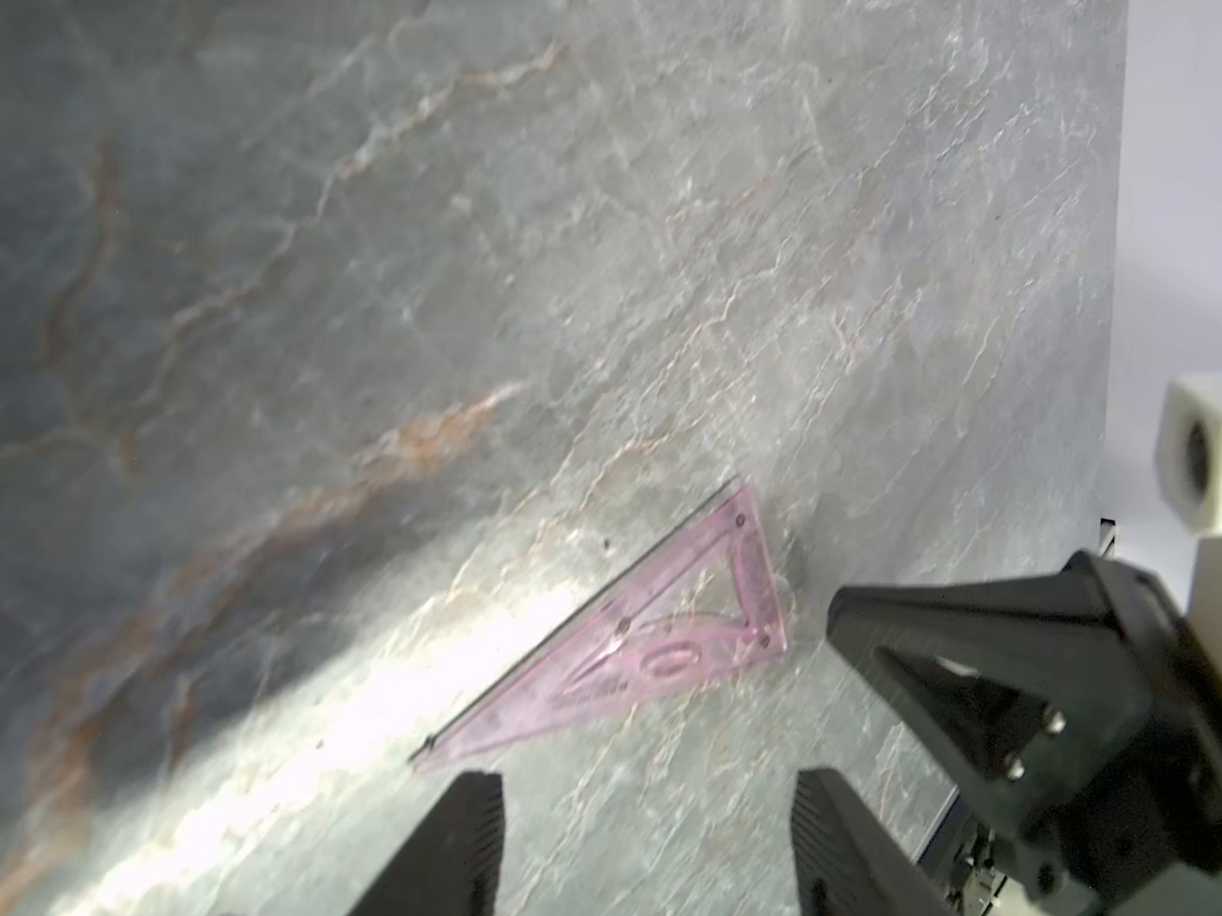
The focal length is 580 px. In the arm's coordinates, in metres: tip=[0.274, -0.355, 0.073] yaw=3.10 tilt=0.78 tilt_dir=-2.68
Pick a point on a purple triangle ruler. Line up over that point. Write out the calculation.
Purple triangle ruler: at (680, 623)
Spot straight below the gripper: (486, 682)
Offset right in the picture ≈ 0.061 m
Offset up in the picture ≈ -0.001 m
Picture right, in the arm's axes = (cos(yaw), sin(yaw)) = (cos(3.10), sin(3.10)) = (-0.999, 0.042)
Picture up, in the arm's axes = (-sin(yaw), cos(yaw)) = (-0.042, -0.999)
Move = offset right * picture right + offset up * picture up = 0.061 * (-0.999, 0.042) + (-0.001) * (-0.042, -0.999) = (-0.061, 0.004) m
Goal = tip + move = (0.274, -0.355) + (-0.061, 0.004) = (0.213, -0.351) m
Length of the move = sqrt((-0.061)^2 + 0.004^2) = 0.061 m
Lined up already (within 0.02 m)? 0.061 >= 0.02, so no
